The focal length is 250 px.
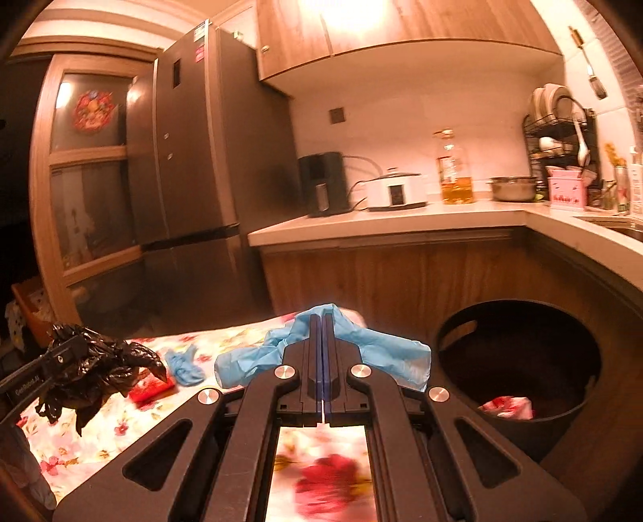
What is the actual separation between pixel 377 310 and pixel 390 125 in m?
0.951

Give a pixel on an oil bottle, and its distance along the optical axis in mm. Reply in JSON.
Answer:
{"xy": [456, 168], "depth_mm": 893}

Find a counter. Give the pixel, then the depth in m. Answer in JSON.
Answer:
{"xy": [402, 225], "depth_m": 0.724}

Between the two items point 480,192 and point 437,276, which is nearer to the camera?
point 437,276

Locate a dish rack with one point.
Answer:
[558, 133]

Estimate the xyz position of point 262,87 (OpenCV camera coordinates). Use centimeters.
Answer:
(-28.8, -88.0, 99.6)

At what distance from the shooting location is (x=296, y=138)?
1330 millimetres

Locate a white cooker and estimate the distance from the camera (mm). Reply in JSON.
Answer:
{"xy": [395, 192], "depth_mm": 926}

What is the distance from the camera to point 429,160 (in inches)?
43.84

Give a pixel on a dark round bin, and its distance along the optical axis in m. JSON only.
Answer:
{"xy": [518, 361], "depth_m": 0.271}

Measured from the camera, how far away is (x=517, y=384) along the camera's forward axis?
26.4 cm

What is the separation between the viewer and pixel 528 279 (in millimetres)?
580

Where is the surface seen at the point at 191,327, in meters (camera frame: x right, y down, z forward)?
(-0.636, 0.319, 1.081)

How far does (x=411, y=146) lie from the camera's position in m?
1.127

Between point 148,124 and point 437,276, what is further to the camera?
point 148,124

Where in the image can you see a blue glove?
(386, 353)

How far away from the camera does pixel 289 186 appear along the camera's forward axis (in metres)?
1.256

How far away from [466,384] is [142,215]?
4.598 feet

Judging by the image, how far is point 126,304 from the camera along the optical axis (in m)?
1.064

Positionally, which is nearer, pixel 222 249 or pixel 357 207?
pixel 222 249

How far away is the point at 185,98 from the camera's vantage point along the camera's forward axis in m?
0.719

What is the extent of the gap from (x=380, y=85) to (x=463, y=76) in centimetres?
48.6

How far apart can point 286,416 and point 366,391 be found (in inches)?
1.07
